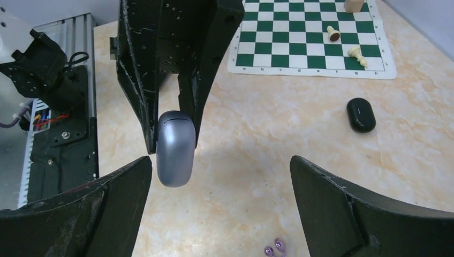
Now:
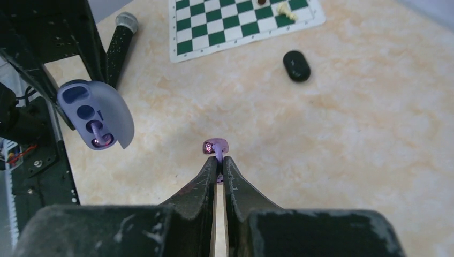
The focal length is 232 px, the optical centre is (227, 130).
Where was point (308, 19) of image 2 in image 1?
[379, 69]
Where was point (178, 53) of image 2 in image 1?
[237, 64]
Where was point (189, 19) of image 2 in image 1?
[254, 33]
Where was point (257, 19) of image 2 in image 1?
[325, 54]
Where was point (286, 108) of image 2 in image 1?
[341, 155]
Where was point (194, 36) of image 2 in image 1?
[256, 52]
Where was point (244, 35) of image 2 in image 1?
[309, 66]
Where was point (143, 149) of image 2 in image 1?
hidden
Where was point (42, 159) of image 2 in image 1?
[70, 132]
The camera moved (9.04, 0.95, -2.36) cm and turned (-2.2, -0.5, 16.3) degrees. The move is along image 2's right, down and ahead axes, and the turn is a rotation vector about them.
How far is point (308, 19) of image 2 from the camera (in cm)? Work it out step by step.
Match in image 1: (379, 69)
Lens distortion: small
With the camera's turn undone = (379, 69) rotated by (2.2, 0.5, -16.3) degrees = (359, 18)
Disparity in x = 359 − 308 = 51 px
Pixels from centre = 359 − 227 = 132 px
Depth = (focal length × move right − pixels from centre × move ahead) / disparity = (232 × 9.04 − 132 × (-2.36)) / 51 = (2097.28 − (-311.52)) / 51 = 2408.8 / 51 = 47.2 cm
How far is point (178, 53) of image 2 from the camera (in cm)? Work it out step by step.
Match in image 1: (237, 64)
Lens distortion: small
With the camera's turn undone = (237, 64) rotated by (2.2, 0.5, -16.3) degrees = (219, 54)
Disparity in x = 219 − 178 = 41 px
Pixels from centre = 219 − 227 = -8 px
Depth = (focal length × move right − pixels from centre × move ahead) / disparity = (232 × 9.04 − (-8) × (-2.36)) / 41 = (2097.28 − 18.88) / 41 = 2078.4 / 41 = 50.7 cm
